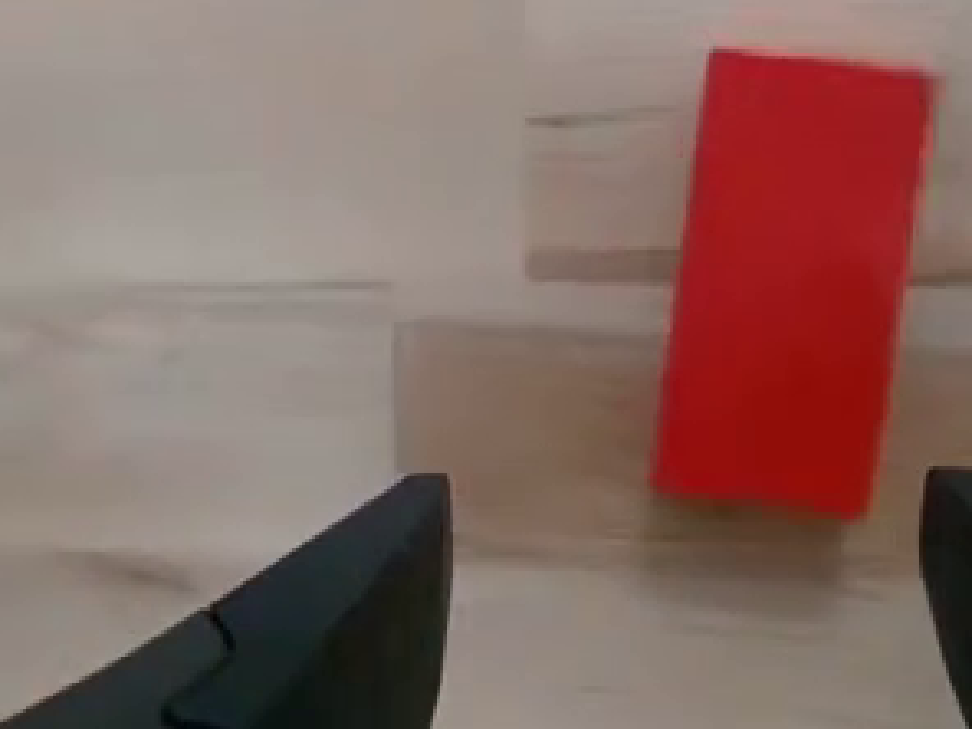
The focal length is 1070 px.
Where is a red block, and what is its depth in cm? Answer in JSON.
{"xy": [816, 126], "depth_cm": 14.1}
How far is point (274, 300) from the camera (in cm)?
16.9
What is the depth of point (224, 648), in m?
0.069
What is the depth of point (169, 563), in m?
0.174
